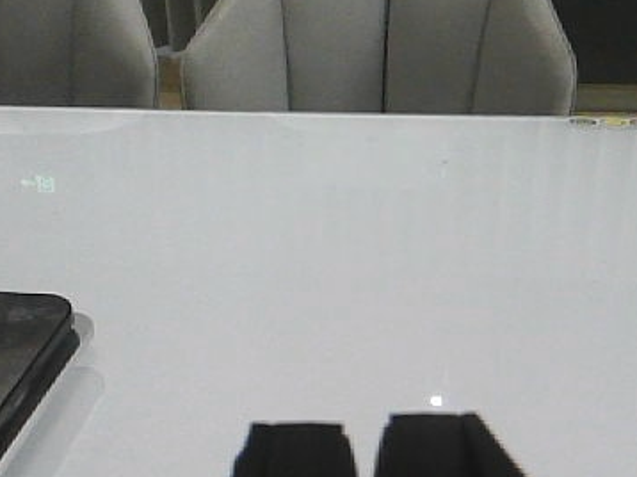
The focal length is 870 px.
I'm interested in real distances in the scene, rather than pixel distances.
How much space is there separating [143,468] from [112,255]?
22.7cm

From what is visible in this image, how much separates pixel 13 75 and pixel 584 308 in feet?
3.059

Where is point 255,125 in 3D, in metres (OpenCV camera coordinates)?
(-0.061, -0.110, 0.853)

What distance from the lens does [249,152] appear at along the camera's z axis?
787mm

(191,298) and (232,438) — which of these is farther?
(191,298)

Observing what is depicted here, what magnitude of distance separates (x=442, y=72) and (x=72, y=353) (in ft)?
2.626

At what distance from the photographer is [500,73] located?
108.0cm

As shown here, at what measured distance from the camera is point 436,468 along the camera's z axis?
0.363 ft

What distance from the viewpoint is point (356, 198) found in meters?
0.687

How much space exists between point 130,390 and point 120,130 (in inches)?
17.07

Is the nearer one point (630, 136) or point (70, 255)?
point (70, 255)

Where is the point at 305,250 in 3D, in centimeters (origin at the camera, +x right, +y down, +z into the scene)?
(-0.9, 0.8, 60.6)

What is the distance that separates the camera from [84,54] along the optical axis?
45.11 inches

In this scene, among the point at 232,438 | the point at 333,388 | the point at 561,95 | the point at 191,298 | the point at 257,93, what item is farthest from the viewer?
the point at 257,93

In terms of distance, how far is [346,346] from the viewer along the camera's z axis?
496 millimetres

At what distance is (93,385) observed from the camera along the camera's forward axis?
0.463 metres

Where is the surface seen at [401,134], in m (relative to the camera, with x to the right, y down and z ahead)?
(0.078, -0.099, 0.827)

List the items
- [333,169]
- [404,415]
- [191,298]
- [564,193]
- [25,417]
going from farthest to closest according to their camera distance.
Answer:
1. [333,169]
2. [564,193]
3. [191,298]
4. [25,417]
5. [404,415]

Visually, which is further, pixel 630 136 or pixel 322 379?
pixel 630 136

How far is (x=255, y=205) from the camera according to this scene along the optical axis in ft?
2.224

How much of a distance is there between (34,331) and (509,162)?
457 mm

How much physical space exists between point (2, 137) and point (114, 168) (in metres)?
0.145

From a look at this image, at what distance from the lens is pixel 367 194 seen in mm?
694
